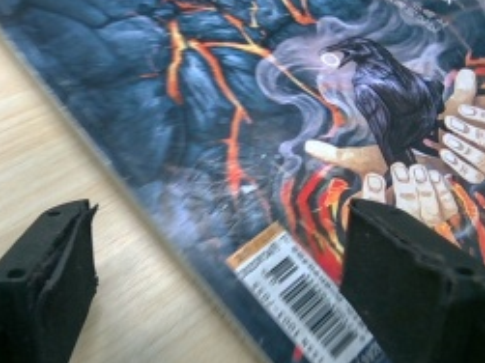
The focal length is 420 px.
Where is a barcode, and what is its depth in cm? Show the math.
Position in the image: (321, 317)
Edges: (290, 283), (347, 346)
Apparent span = √((347 − 290)² + (346 − 283)²) = 85 px
Physical span ≈ 2.1 cm
Distance from the camera = focal length × physical span / apparent span = 420 × 2.1 / 85 = 10.4 cm
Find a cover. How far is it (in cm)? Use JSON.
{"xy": [277, 91], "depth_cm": 14.7}
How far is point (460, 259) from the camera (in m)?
0.068
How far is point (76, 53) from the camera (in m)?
0.145
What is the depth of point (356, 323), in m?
0.109
